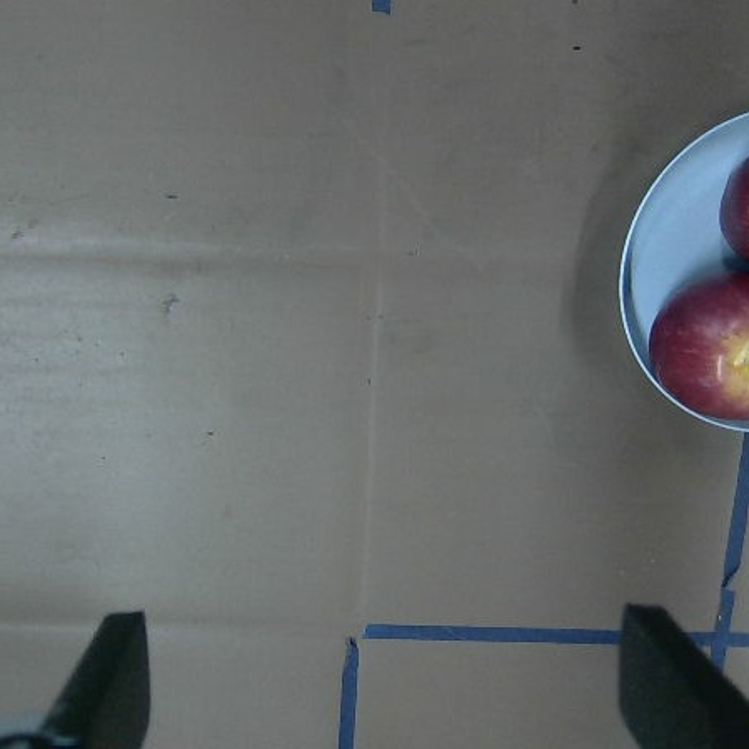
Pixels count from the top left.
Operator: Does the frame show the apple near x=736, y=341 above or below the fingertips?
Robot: Above
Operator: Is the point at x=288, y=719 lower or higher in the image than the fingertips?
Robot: Lower
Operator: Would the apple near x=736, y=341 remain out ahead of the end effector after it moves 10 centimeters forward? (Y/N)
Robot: Y
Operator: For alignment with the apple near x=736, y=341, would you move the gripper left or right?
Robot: Right
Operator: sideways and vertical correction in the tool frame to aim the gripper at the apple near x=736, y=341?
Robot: Right: 19.6 centimeters / up: 4.1 centimeters
